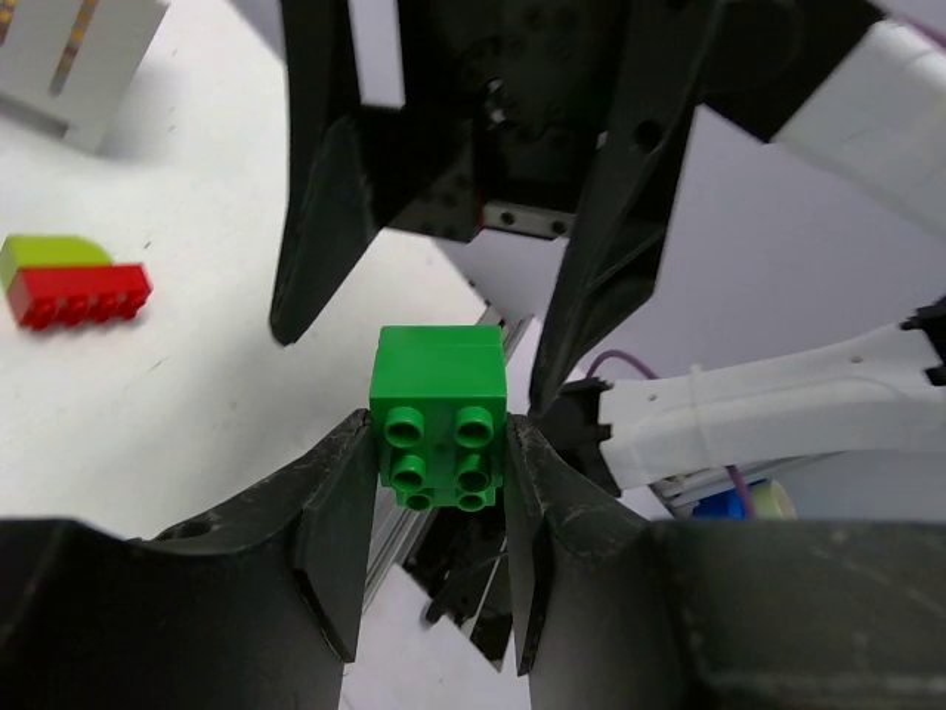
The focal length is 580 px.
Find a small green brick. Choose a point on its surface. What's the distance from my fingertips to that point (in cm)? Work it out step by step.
Where the fingertips would meet: pixel (440, 426), depth ≈ 14.9 cm
Small green brick: pixel (438, 380), depth ≈ 13.5 cm
Forward = object depth - fingertip depth = 13.5 - 14.9 = -1.4 cm
Right of the fingertips ≈ 0.0 cm
Down from the fingertips ≈ -1.2 cm
Total distance = sqrt(forward^2 + right^2 + down^2) = sqrt((-1.4)^2 + 0.0^2 + (-1.2)^2) = 1.8 cm
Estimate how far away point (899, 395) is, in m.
0.314
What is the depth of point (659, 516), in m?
0.717
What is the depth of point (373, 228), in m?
0.230
